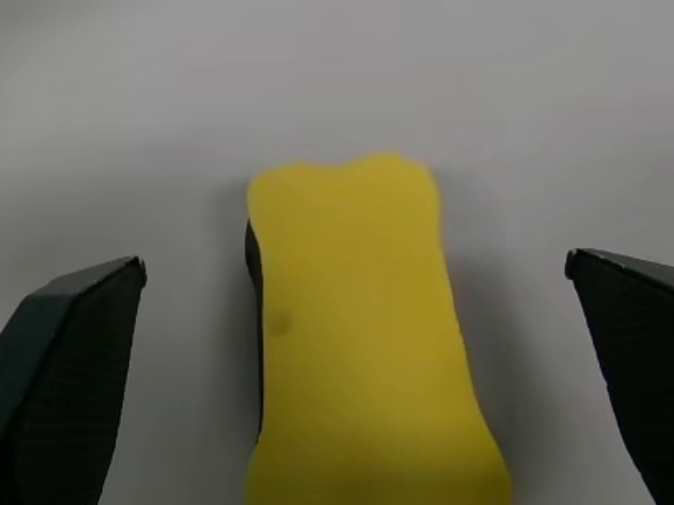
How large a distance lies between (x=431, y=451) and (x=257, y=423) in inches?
1.24

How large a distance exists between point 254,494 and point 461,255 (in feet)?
0.19

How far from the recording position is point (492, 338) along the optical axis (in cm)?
12.0

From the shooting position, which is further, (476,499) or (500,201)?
(500,201)

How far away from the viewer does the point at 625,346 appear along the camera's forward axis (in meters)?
0.09

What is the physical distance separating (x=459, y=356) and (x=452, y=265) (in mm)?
26

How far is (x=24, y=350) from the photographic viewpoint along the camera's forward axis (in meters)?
0.07

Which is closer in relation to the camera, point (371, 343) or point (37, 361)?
point (37, 361)

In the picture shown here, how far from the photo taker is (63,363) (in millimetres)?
69

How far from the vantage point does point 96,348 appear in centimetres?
7.9

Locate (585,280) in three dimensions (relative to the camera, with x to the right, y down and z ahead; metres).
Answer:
(0.037, 0.004, 0.100)

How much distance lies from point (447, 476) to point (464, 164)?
64 millimetres

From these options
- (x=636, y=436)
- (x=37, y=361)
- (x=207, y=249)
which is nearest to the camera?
(x=37, y=361)

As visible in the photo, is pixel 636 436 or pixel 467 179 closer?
pixel 636 436

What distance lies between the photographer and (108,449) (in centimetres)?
8.4

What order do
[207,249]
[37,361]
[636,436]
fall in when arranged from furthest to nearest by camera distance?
1. [207,249]
2. [636,436]
3. [37,361]

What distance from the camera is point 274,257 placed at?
10.9 cm

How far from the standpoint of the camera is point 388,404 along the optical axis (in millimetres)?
100

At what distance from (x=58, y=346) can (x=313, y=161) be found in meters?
0.08

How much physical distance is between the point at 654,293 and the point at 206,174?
3.30 inches

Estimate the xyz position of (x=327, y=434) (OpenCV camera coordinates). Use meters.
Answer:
(-0.002, 0.027, 0.097)

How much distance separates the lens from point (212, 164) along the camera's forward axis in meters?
0.13

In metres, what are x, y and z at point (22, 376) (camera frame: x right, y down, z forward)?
(-0.031, 0.012, 0.063)
